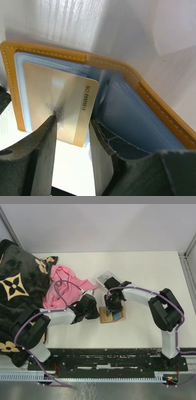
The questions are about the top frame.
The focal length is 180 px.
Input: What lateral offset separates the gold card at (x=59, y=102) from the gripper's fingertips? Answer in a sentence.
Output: The lateral offset of the gold card at (x=59, y=102) from the gripper fingertips is 1.0cm to the left.
